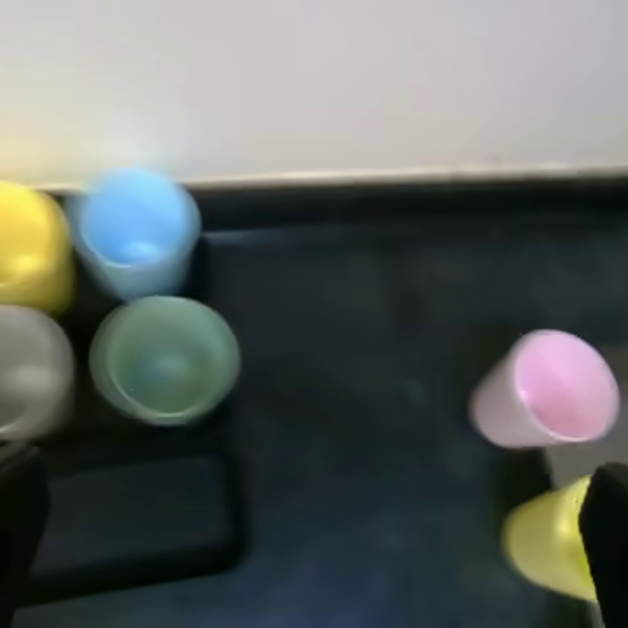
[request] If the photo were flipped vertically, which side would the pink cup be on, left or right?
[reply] right
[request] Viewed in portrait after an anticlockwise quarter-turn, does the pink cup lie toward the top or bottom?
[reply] top
